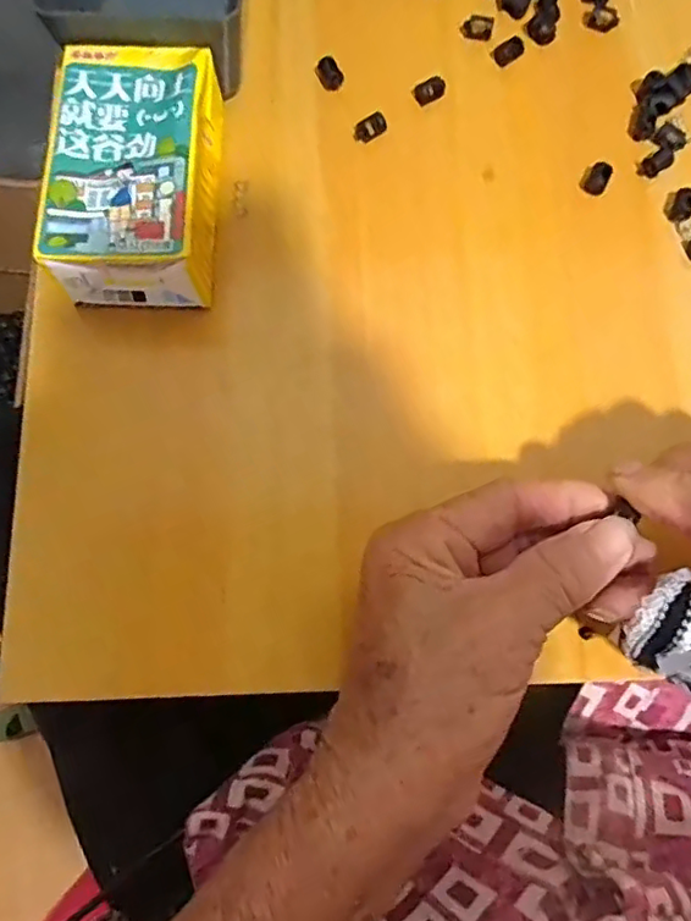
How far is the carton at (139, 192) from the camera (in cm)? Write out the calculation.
Edges: (128, 46), (128, 306)
True span: about 11.4 cm
Span in pixels = 306 - 46 = 260 px
Focal length: about 680 px
Depth = focal length * true span / span in pixels = 680 * 11.4 / 260 = 29.8 cm
